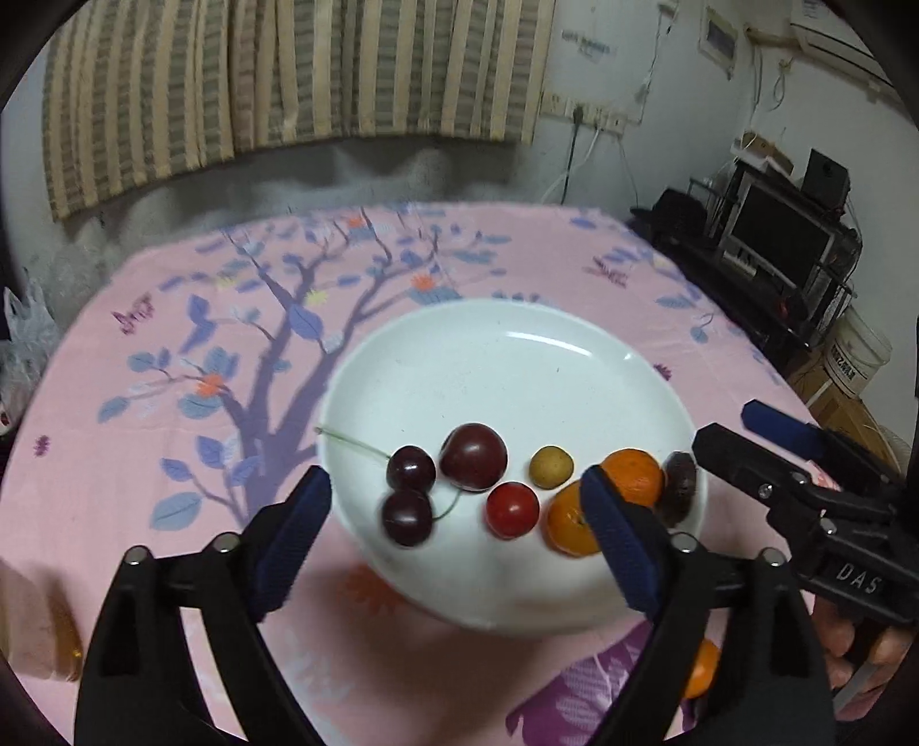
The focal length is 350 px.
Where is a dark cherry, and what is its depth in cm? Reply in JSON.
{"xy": [474, 451], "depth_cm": 18.1}
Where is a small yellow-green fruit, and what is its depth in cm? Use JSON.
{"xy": [550, 465], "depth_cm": 19.5}
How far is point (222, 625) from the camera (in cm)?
4.3
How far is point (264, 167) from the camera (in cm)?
71.4
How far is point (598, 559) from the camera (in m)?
0.174
